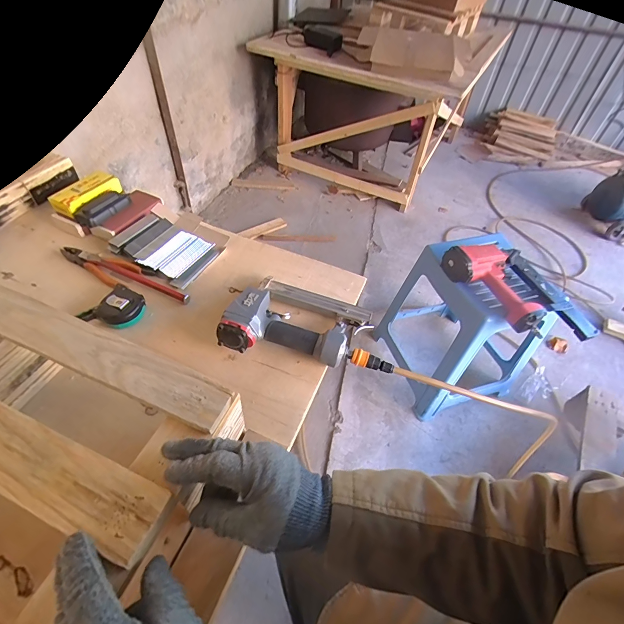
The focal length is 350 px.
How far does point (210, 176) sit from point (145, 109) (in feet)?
1.464

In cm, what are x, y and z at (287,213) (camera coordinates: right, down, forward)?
(-11.4, -46.5, 166.4)

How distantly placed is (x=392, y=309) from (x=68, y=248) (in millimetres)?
899

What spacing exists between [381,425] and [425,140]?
1.090m

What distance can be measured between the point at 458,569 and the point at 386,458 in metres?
0.801

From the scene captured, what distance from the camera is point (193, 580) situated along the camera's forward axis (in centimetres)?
37.2

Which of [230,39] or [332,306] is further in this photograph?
[230,39]

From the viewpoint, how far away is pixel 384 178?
169.7 cm

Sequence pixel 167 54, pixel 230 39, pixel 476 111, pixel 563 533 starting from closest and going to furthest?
1. pixel 563 533
2. pixel 167 54
3. pixel 230 39
4. pixel 476 111

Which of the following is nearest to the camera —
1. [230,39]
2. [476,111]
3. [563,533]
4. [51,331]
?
[563,533]

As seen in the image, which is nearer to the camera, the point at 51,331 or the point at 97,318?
the point at 51,331

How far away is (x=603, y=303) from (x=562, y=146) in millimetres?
918

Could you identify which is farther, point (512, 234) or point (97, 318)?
point (512, 234)

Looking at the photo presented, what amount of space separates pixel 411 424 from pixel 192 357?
0.805 meters

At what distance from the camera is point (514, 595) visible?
28.1 cm

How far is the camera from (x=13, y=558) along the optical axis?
38.0cm

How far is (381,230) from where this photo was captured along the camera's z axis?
1597mm

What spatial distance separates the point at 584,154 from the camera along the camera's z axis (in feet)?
5.802

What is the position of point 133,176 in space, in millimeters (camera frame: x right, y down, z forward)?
(-641, -485, 1264)

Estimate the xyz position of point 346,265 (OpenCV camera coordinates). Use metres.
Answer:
(0.147, -0.196, 1.501)

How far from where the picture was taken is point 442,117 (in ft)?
4.690

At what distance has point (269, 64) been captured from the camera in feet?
5.404

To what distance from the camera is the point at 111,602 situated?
0.239 metres
